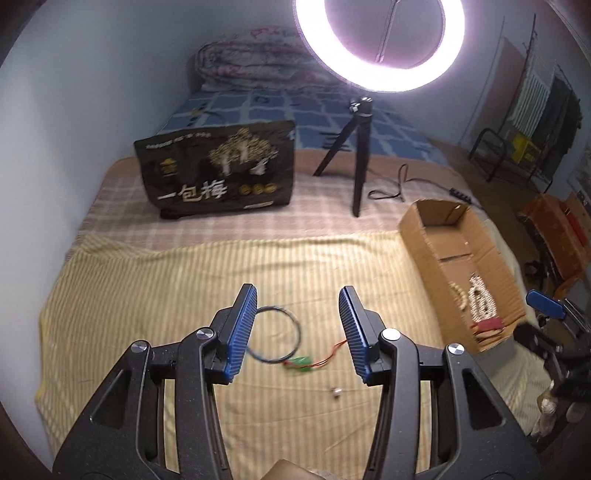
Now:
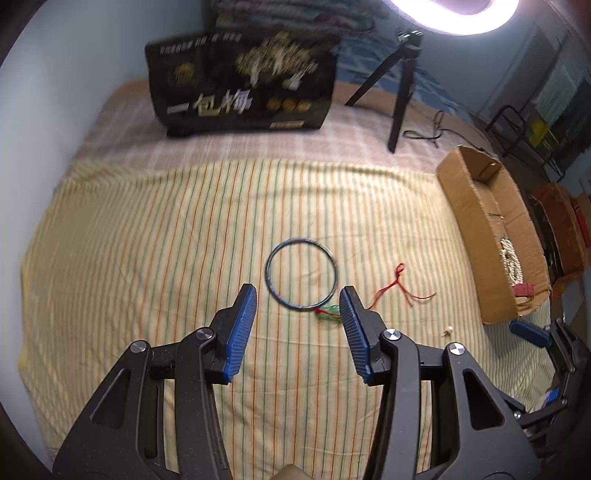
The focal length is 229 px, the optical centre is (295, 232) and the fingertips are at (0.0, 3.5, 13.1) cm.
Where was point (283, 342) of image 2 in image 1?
[258, 386]
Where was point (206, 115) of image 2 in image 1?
[190, 200]
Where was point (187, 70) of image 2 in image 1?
[170, 163]
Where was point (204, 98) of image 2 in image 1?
[187, 189]
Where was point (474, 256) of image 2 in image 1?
[437, 301]
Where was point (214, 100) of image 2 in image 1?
[196, 190]
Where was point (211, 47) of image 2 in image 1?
[187, 144]
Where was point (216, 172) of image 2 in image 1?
[201, 253]
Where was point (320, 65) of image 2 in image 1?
[280, 151]
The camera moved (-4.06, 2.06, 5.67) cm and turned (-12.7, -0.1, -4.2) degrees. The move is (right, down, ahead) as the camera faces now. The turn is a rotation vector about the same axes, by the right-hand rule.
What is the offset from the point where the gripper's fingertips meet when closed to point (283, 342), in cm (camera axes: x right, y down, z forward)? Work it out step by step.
Same point in image 1: (258, 386)
Lens distortion: too large to triangulate
Depth by eye ≈ 18.0 cm
Right of the camera ≈ -1.0 cm
Down from the camera ≈ 9.4 cm
From the fingertips = (right, down, depth) − fingertips = (-1.0, 9.4, 18.0) − (0.0, 3.5, 13.1) = (-1.0, 5.9, 4.9) cm
Would the fingertips close on that exact spot? no
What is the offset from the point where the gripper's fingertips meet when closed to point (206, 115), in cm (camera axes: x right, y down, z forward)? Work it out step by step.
Same point in image 1: (190, 200)
Lens distortion: too large to triangulate
Depth by eye ≈ 25.1 cm
Right of the camera ≈ -11.5 cm
Down from the camera ≈ -15.3 cm
From the fingertips = (right, down, depth) − fingertips = (-11.5, -15.3, 25.1) − (0.0, 3.5, 13.1) = (-11.5, -18.8, 12.0) cm
Would the fingertips close on that exact spot? no
